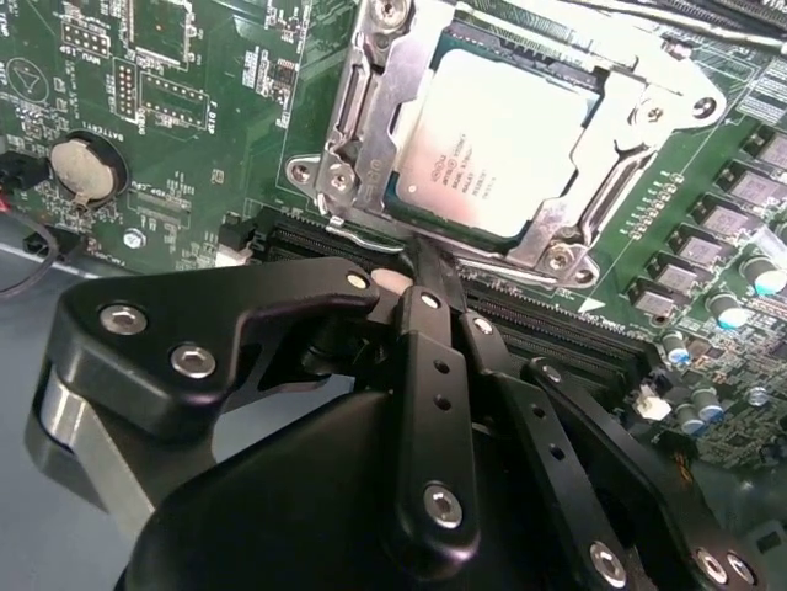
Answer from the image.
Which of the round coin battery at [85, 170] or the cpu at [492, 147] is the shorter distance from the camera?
The cpu.

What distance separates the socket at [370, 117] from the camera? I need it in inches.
5.1 inches.

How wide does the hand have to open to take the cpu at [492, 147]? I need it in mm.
44 millimeters.

